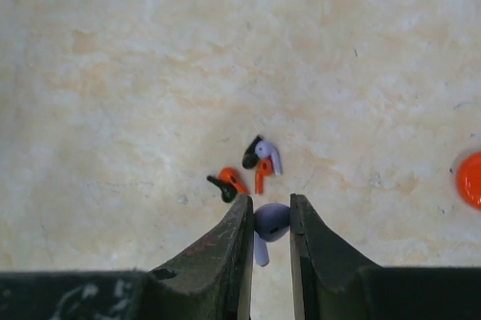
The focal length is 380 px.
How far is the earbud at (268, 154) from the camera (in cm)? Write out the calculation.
Actual size ≈ 2.8 cm
Opposite edges: (257, 142), (280, 166)
Size in pixels = sqrt((280 - 257)^2 + (166 - 142)^2) = 33 px
Distance = focal length * actual size / size in pixels = 380 * 2.8 / 33 = 32.2 cm
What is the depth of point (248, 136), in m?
0.341
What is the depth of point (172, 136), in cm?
35.2
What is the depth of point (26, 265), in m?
0.350
